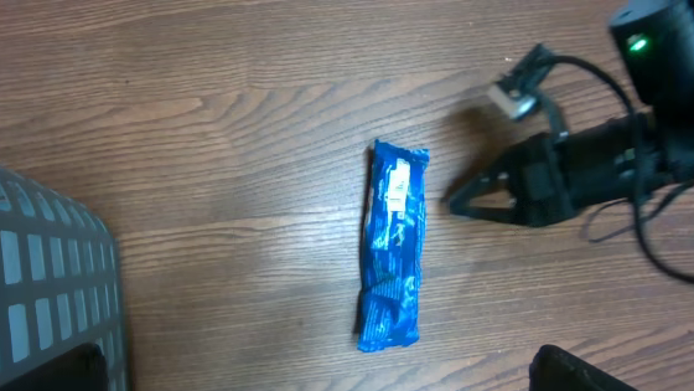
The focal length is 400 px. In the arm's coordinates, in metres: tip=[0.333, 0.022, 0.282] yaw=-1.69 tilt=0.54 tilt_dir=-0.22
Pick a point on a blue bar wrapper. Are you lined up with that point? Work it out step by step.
Blue bar wrapper: at (394, 225)
Spot straight below the gripper: (292, 284)
Error right in the image ≈ 0.092 m
Error up in the image ≈ 0.056 m
Image right, in the arm's axes = (cos(yaw), sin(yaw)) = (cos(-1.69), sin(-1.69)) = (-0.119, -0.993)
Image up, in the arm's axes = (-sin(yaw), cos(yaw)) = (0.993, -0.119)
Move = error right * image right + error up * image up = 0.092 * (-0.119, -0.993) + 0.056 * (0.993, -0.119) = (0.045, -0.098) m
New position = tip + move = (0.333, 0.022) + (0.045, -0.098) = (0.378, -0.076) m
Length of the move = sqrt(0.045^2 + (-0.098)^2) = 0.108 m
Lined up (within 0.02 m)? 0.108 >= 0.02, so no
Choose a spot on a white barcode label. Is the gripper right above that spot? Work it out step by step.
White barcode label: at (400, 174)
Spot straight below the gripper: (292, 284)
Error right in the image ≈ 0.098 m
Error up in the image ≈ 0.103 m
Image right, in the arm's axes = (cos(yaw), sin(yaw)) = (cos(-1.69), sin(-1.69)) = (-0.119, -0.993)
Image up, in the arm's axes = (-sin(yaw), cos(yaw)) = (0.993, -0.119)
Move = error right * image right + error up * image up = 0.098 * (-0.119, -0.993) + 0.103 * (0.993, -0.119) = (0.091, -0.110) m
New position = tip + move = (0.333, 0.022) + (0.091, -0.110) = (0.424, -0.088) m
Length of the move = sqrt(0.091^2 + (-0.110)^2) = 0.143 m
Lined up (within 0.02 m)? 0.143 >= 0.02, so no
